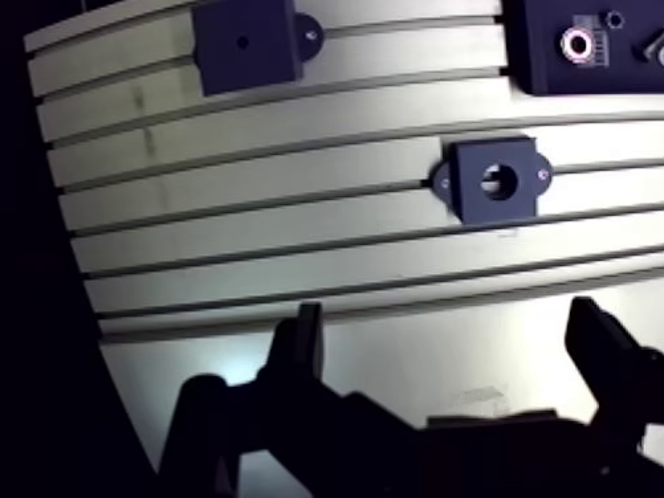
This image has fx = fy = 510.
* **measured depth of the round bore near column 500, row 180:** 463 millimetres
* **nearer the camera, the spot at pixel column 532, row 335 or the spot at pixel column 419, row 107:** The spot at pixel column 419, row 107
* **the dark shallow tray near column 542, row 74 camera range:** 402 millimetres
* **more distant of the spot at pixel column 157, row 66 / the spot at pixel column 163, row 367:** The spot at pixel column 163, row 367
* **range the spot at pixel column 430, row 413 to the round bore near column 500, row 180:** 276 millimetres
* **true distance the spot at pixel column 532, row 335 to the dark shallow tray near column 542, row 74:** 277 millimetres
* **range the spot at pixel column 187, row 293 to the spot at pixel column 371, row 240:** 201 millimetres
